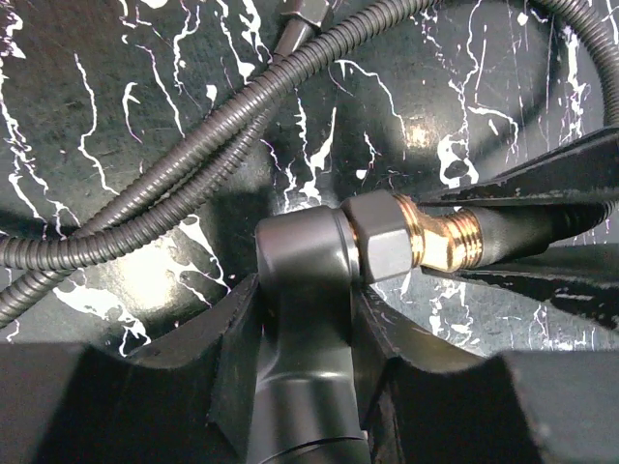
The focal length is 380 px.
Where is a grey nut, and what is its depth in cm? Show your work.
Position in the image: (374, 215)
Edge pixels: (367, 194), (392, 276)
Apparent span = sqrt((392 - 367)^2 + (276 - 194)^2) = 86 px
Real span: about 2.6 cm
Depth = focal length * real span / apparent span = 380 * 2.6 / 86 = 11.5 cm
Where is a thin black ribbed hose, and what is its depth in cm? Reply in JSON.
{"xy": [35, 284], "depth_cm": 17.1}
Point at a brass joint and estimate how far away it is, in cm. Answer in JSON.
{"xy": [446, 242], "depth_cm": 12.0}
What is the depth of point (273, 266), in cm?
10.6
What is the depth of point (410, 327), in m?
0.09
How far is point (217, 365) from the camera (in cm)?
7.1
